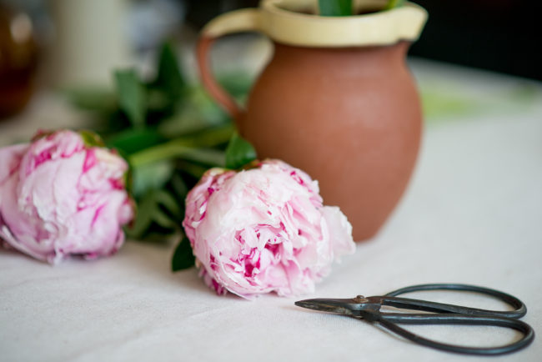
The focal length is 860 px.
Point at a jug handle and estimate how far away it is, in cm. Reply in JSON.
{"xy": [205, 47], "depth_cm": 65.7}
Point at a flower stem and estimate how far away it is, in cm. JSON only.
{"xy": [188, 148], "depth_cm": 69.4}
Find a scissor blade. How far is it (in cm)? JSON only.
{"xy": [332, 305], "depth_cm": 52.4}
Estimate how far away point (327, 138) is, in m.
0.583
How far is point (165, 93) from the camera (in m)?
0.782
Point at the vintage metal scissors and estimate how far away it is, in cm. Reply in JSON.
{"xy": [434, 317], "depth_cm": 51.8}
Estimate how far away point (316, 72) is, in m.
0.589
